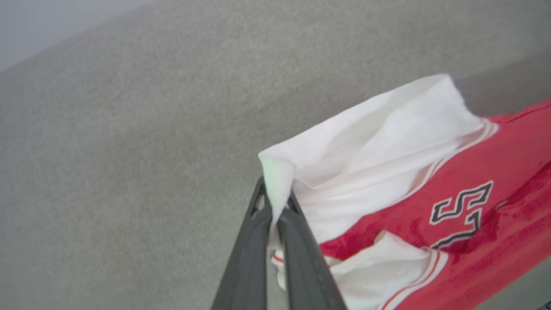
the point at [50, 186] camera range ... 7.7 inches
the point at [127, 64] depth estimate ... 8.1 inches
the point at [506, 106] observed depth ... 8.1 inches
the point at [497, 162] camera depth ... 7.7 inches
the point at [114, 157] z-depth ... 7.7 inches
